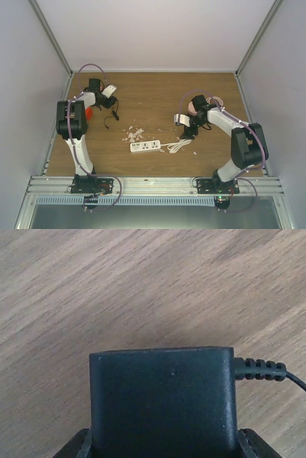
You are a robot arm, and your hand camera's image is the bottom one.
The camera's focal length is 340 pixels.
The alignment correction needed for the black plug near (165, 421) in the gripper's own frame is 0.0 inches left and 0.6 inches up.
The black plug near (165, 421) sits 3.3 inches from the camera.
